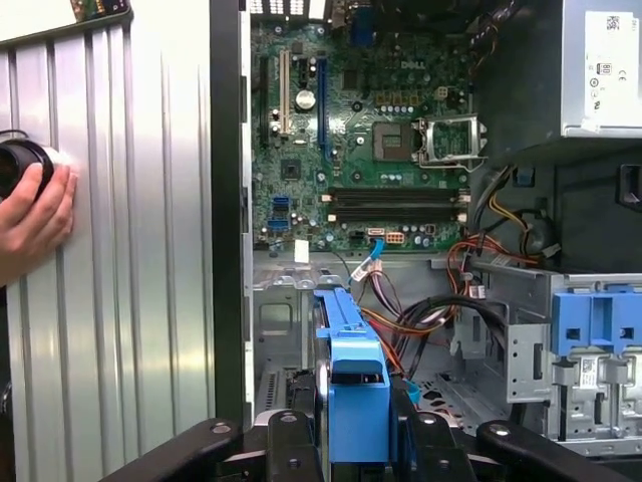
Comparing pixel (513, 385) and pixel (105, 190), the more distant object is pixel (105, 190).
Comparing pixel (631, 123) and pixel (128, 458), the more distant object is pixel (128, 458).
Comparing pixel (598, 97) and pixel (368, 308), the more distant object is pixel (368, 308).
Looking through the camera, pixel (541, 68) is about 320 mm away.
